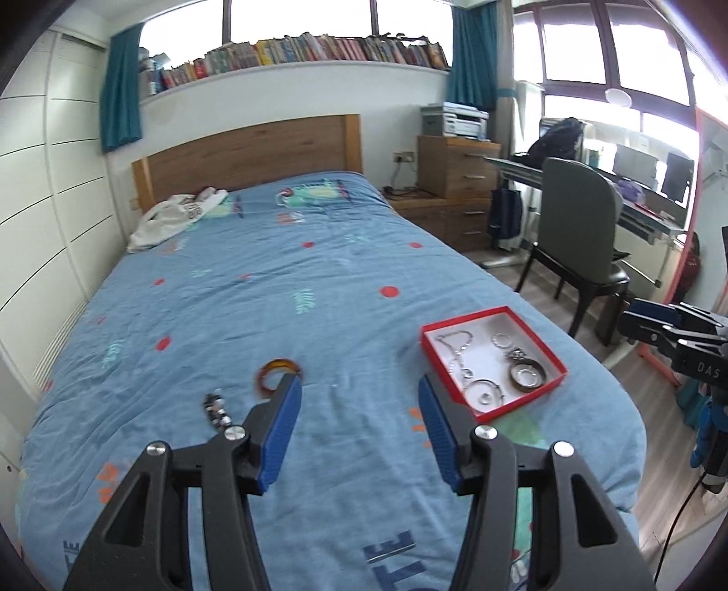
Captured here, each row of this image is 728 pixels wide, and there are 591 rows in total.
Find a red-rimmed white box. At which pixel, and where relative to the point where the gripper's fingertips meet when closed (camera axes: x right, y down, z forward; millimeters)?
(554,363), offset (348, 67, 275)

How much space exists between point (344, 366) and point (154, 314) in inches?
21.92

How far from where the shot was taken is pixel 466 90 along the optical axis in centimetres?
154.7

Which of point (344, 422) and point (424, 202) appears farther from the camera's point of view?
point (424, 202)

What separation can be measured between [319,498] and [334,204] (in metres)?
1.285

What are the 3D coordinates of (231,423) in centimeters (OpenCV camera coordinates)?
(-20.2, 18.4, 37.8)

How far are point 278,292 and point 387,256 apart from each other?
348 mm

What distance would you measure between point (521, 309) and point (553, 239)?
0.664m

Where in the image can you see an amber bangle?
(273, 367)

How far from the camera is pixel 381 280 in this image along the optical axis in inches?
28.02

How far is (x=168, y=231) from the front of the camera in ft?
3.756

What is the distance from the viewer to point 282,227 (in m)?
1.081

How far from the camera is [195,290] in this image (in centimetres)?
70.2

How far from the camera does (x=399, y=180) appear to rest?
194.4cm

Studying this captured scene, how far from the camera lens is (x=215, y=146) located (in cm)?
138.6

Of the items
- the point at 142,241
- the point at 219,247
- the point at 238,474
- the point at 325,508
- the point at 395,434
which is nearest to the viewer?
the point at 238,474

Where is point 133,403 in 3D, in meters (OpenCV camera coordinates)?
(-0.433, 0.186, 0.378)

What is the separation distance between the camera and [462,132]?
156.2 centimetres

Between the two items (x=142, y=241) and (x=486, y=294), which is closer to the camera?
(x=486, y=294)
